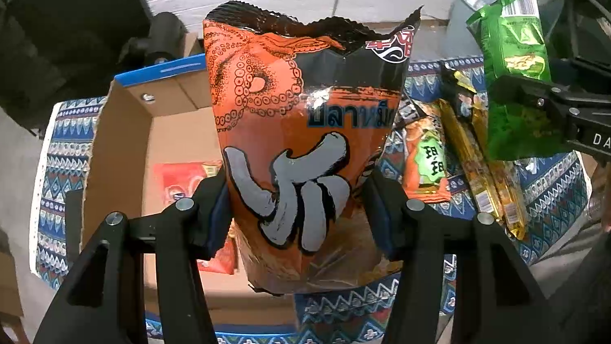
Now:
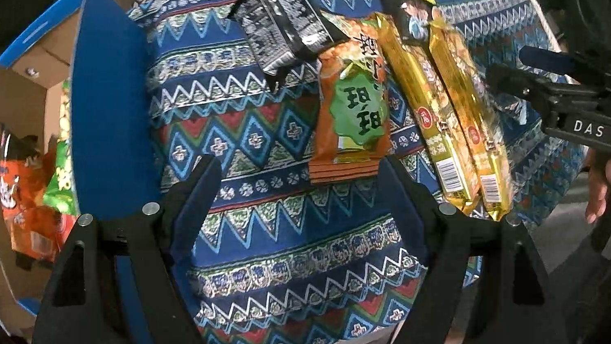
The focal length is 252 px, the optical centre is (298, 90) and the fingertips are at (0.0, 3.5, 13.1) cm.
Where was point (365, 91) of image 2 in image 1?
[435, 149]
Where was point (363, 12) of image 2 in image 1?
[429, 98]
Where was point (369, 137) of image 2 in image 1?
[437, 177]
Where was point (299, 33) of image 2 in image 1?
[399, 111]
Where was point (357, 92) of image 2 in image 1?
[430, 149]
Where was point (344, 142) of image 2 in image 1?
[423, 179]
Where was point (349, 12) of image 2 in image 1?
[421, 98]
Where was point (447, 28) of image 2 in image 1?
[483, 108]
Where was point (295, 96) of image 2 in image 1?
[388, 152]
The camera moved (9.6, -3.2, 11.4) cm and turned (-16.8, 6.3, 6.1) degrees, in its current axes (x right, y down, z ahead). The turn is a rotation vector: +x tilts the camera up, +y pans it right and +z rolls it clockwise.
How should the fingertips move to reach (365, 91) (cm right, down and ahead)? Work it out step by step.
Match in image 1: (435, 149)
Lens distortion: too large to triangulate
Estimated depth ≈ 21.0 cm
Right of the camera ≈ 5.8 cm
Down from the camera ≈ 0.1 cm
From the fingertips = (right, down, depth) - fingertips = (5.8, 0.1, 21.0) - (0.0, 3.5, 13.1) = (5.8, -3.4, 7.9) cm
Between the fingers? no
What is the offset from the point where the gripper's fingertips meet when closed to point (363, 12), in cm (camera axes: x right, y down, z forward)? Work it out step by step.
Match in image 1: (429, 98)
Lens distortion: too large to triangulate
Estimated depth ≈ 27.7 cm
Right of the camera ≈ 7.6 cm
Down from the camera ≈ -9.0 cm
From the fingertips = (right, down, depth) - fingertips = (7.6, -9.0, 27.7) - (0.0, 3.5, 13.1) = (7.6, -12.5, 14.6) cm
Between the fingers? no
